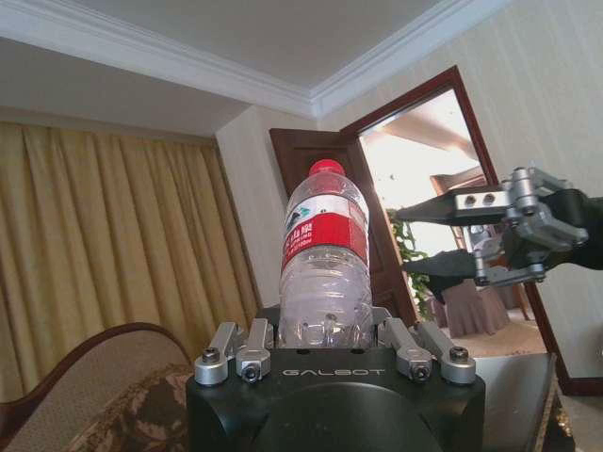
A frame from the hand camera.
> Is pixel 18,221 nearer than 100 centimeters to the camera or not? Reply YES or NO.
NO
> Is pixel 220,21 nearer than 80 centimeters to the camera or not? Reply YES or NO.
NO
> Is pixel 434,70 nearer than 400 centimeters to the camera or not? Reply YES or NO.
YES
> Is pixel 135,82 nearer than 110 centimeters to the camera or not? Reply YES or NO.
NO
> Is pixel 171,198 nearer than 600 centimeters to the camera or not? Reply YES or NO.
YES
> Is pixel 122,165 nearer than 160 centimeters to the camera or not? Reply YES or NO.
NO
